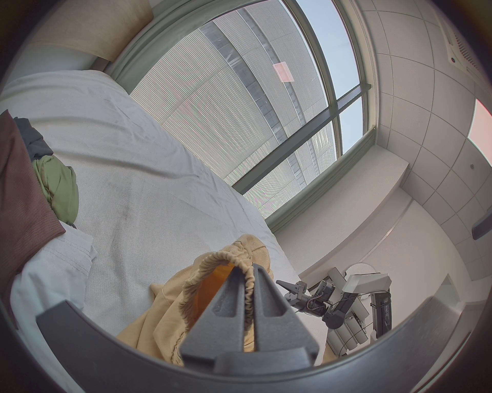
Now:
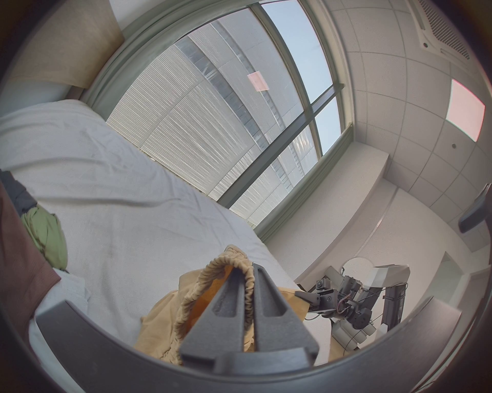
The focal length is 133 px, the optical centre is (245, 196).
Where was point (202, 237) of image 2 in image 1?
[217, 217]
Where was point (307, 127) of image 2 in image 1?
[330, 123]
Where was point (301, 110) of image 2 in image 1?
[325, 105]
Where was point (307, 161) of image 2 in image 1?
[324, 159]
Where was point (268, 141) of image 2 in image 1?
[287, 135]
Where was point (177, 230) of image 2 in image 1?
[194, 205]
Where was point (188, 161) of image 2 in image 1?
[206, 145]
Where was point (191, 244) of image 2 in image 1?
[206, 220]
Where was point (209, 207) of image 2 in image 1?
[225, 190]
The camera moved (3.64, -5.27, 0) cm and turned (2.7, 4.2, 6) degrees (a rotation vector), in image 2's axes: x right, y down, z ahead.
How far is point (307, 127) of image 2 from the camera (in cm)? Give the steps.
In image 1: (330, 123)
Lens distortion: too large to triangulate
Depth: about 158.2 cm
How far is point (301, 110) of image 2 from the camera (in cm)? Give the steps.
In image 1: (325, 105)
Lens distortion: too large to triangulate
Depth: about 146.2 cm
